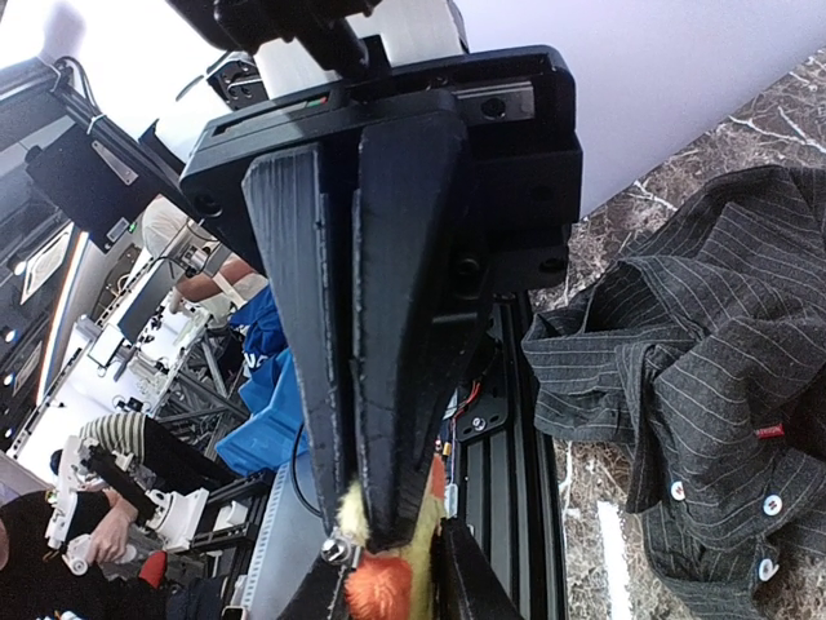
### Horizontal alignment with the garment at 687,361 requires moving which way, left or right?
right

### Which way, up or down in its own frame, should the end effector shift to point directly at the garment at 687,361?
down

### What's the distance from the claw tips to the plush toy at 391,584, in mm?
around 32 millimeters

